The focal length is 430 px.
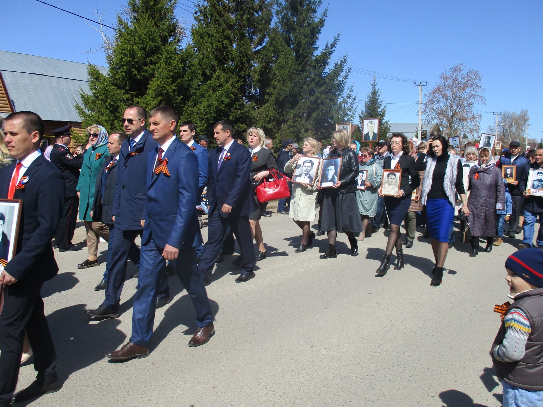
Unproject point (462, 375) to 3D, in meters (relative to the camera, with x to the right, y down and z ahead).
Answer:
(1.52, 1.36, 3.50)

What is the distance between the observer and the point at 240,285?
561 centimetres

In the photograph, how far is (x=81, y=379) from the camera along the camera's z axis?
3.28 metres

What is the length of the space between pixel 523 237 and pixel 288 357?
7.23 meters

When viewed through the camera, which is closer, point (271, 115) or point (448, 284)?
point (448, 284)

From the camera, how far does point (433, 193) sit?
19.3 ft

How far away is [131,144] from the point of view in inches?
179

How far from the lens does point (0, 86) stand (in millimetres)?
19598

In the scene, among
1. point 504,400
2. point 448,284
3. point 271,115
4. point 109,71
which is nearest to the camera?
point 504,400

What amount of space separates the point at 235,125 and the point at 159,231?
46.6 ft

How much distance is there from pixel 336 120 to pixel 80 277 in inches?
772

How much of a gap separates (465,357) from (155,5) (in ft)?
36.0

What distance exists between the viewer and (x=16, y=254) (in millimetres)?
2756

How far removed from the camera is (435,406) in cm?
306

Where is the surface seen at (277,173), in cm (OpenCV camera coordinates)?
(10, -47, 665)

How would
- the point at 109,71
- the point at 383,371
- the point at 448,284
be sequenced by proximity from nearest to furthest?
1. the point at 383,371
2. the point at 448,284
3. the point at 109,71

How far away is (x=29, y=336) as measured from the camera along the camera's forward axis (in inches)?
118

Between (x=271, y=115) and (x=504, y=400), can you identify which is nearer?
(x=504, y=400)

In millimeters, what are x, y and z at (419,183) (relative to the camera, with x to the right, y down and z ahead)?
(2124, -288, 6253)

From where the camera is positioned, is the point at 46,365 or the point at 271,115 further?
the point at 271,115

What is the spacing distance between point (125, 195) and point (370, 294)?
3.13 m

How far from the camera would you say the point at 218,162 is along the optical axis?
5690 mm

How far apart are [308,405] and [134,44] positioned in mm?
10198
